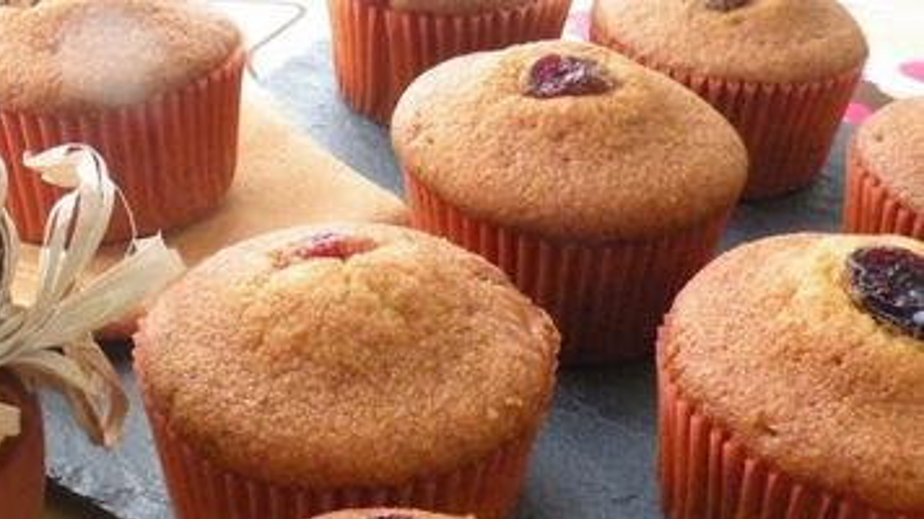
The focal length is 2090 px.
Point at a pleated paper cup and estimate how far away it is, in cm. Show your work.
Pixel: (276, 507)
Edge pixels: (172, 491), (520, 486)
Apparent size = sqrt((520 - 172)**2 + (491 - 486)**2) = 348 px
Actual size ~ 5.8 cm
Depth = focal length * actual size / apparent size = 2090 * 5.8 / 348 = 34.8 cm
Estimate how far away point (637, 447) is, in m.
0.39
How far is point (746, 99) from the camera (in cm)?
45.4
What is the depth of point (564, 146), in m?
0.40
